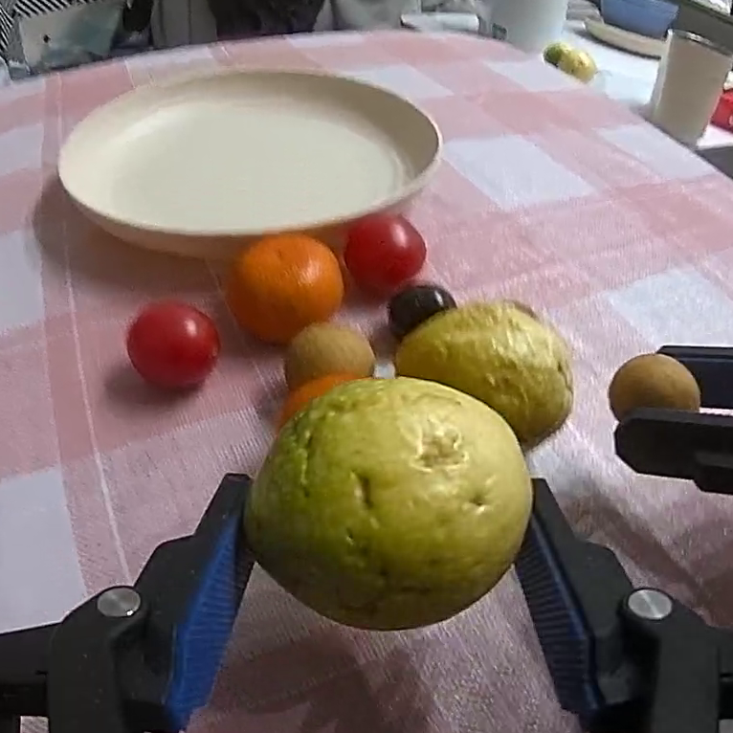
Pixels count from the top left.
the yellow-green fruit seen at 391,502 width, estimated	4.8 centimetres
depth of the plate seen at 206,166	30.1 centimetres
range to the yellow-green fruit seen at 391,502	9.3 centimetres
